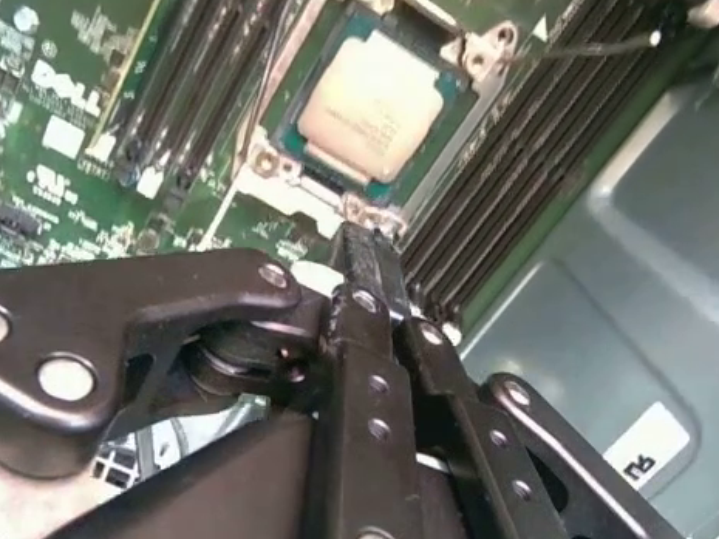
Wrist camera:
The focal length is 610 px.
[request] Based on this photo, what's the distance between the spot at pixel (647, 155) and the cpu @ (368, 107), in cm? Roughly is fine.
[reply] It comes to 11cm.
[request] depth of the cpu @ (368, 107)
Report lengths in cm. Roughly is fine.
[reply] 23cm, roughly.
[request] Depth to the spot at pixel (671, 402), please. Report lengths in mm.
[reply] It's roughly 171mm from the lens.
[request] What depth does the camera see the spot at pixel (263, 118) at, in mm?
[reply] Around 234mm.
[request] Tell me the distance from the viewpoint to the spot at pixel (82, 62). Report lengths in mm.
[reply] Depth: 223mm.
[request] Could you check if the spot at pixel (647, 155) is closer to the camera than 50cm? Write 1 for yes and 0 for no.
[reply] 1
